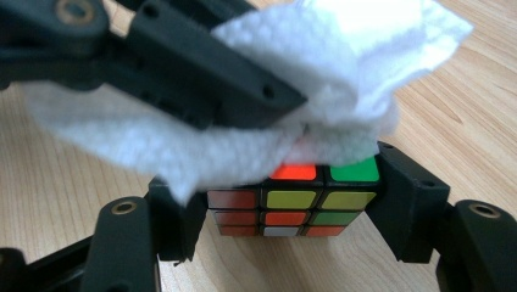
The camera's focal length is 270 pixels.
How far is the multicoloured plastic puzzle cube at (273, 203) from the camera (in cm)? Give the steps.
Real span ≈ 5.0 cm
Edge pixels: (210, 210), (376, 194)
Span in the image = √((376 - 210)² + (210 - 194)²) = 167 px
Depth = focal length × real span / span in the image = 270 × 5.0 / 167 = 8.1 cm
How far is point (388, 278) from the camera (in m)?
0.12
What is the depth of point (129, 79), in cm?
5.1
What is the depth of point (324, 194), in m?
0.07
